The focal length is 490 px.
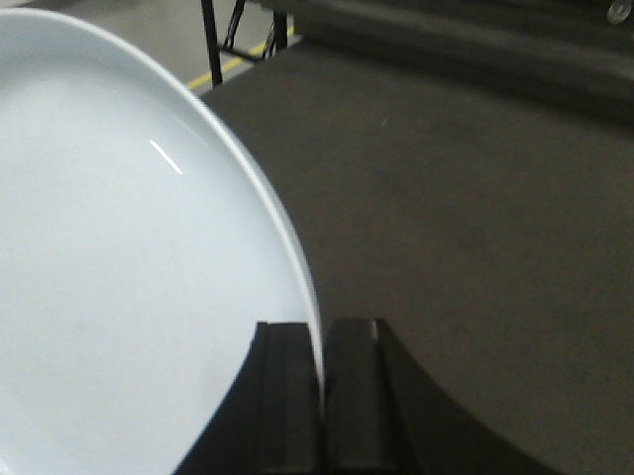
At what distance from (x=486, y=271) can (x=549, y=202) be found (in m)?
0.16

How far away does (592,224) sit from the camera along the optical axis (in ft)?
2.04

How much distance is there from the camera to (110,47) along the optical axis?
0.13m

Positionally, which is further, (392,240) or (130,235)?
(392,240)

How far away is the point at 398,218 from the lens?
644mm

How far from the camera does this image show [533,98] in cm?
82.6

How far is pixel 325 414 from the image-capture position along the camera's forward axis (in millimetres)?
88

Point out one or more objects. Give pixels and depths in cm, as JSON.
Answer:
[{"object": "plate", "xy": [129, 276], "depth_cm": 15.0}]

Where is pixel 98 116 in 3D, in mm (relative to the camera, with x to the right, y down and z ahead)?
(-62, -30, 145)

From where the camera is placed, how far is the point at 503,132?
0.78 m

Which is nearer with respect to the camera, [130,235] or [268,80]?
[130,235]

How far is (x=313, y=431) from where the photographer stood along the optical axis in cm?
8.3

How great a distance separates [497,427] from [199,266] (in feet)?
1.26

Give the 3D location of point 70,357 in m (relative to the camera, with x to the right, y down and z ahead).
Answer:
(-0.078, 0.043, 0.161)

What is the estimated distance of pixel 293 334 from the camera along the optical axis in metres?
0.11

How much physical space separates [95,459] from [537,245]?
0.55 metres

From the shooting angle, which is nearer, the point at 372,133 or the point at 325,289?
the point at 325,289

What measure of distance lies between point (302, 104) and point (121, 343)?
76.0cm
